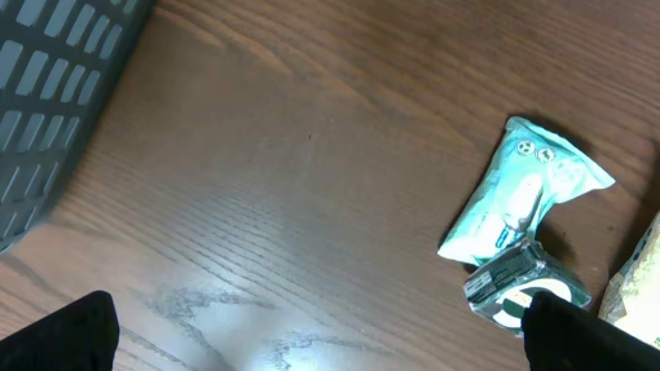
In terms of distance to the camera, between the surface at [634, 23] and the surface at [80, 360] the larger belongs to the surface at [634, 23].
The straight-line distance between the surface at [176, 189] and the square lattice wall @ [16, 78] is 15.4 cm.
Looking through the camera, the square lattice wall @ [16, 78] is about 21.2 cm away.
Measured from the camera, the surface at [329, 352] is 35.8 cm away.
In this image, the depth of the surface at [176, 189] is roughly 34.9 cm.
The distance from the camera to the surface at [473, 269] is 35.3 cm.
